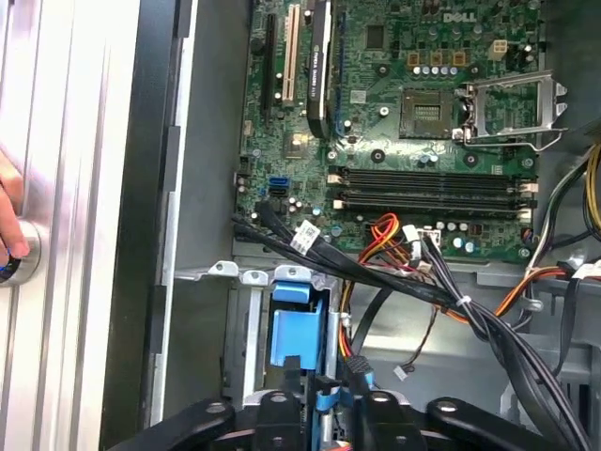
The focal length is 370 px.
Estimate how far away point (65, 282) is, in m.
0.371
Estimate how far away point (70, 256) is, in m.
0.372
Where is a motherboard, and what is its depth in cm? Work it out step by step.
Position in the image: (355, 112)
Edge pixels: (244, 116), (505, 130)
Size in pixels = √((505 - 244)² + (130 - 116)²) = 261 px
Physical size ≈ 21.7 cm
Distance = focal length × physical size / size in pixels = 370 × 21.7 / 261 = 30.8 cm
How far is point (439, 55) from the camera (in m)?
0.306
